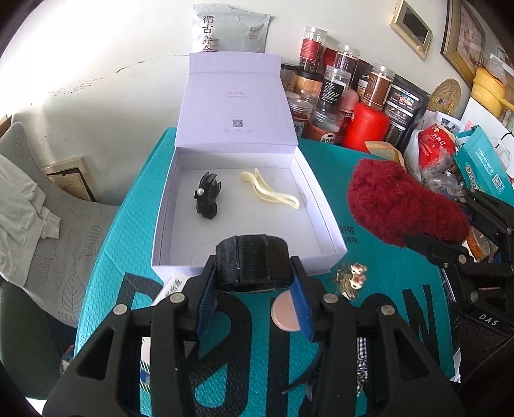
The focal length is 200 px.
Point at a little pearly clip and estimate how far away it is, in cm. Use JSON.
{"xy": [263, 190], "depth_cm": 31.7}
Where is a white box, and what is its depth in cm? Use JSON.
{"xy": [229, 86], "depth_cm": 38.1}
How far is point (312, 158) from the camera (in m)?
0.409
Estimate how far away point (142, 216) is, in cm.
28.5
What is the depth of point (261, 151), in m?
0.357
